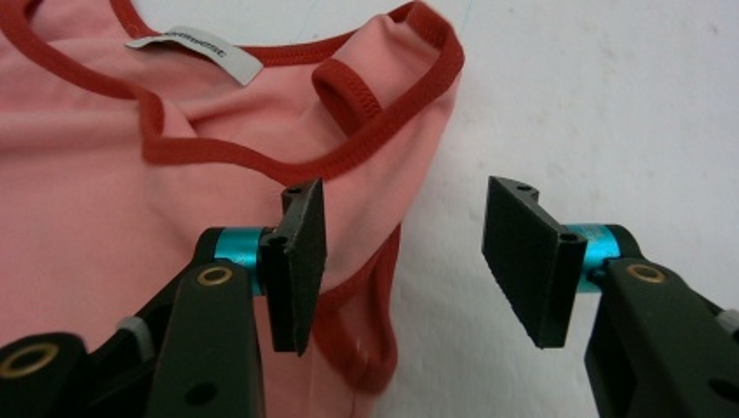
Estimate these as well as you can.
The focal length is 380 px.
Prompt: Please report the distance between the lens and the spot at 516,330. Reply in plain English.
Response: I'd estimate 12.0cm.

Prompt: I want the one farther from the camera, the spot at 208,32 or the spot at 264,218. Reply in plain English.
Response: the spot at 208,32

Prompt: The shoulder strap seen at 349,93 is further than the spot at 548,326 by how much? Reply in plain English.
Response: Roughly 6.4cm.

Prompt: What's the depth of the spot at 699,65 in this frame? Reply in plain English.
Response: I'd say 15.3cm.

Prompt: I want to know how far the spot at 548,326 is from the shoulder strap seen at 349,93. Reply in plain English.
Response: Somewhere around 10.2cm.

